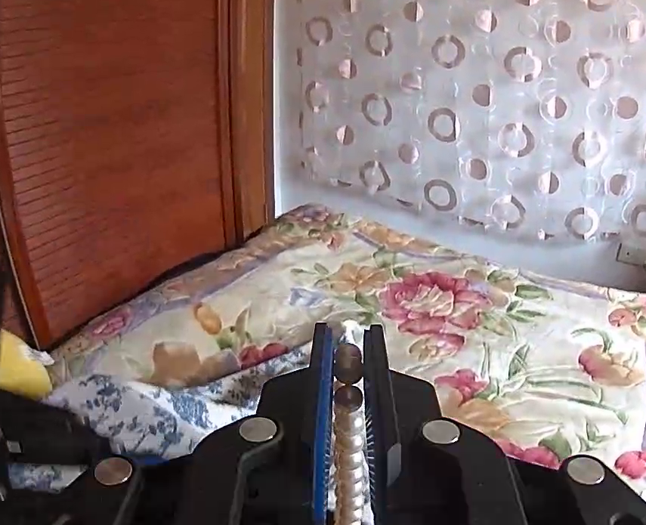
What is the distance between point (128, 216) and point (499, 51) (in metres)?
1.521

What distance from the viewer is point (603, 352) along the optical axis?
91.9 cm

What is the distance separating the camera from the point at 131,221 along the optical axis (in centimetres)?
110.9

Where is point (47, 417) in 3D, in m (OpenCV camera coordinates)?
(-0.140, 0.081, 0.199)

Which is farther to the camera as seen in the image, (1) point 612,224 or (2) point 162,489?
(1) point 612,224

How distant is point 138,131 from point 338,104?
1273 millimetres

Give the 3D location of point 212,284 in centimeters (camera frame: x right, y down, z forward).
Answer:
(-26.6, 5.5, 110.2)

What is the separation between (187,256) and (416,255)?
67.0 centimetres

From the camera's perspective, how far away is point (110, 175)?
3.335 feet

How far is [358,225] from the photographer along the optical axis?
1445 mm

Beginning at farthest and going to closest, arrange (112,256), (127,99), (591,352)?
(112,256)
(127,99)
(591,352)

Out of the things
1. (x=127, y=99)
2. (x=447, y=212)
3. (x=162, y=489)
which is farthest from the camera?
(x=447, y=212)

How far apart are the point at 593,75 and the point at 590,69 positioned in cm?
2.7

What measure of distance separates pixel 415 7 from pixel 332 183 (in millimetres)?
961

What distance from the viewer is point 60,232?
92.7 centimetres

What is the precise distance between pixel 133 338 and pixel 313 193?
1636 millimetres

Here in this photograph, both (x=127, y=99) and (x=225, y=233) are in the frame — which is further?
(x=225, y=233)

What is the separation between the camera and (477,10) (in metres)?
1.627

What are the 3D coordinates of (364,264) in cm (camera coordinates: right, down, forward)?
(11.8, 0.5, 132.3)

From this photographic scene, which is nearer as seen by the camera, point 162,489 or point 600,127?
point 162,489

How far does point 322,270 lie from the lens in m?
1.269

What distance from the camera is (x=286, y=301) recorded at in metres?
1.125

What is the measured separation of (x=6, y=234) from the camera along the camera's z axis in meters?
0.798
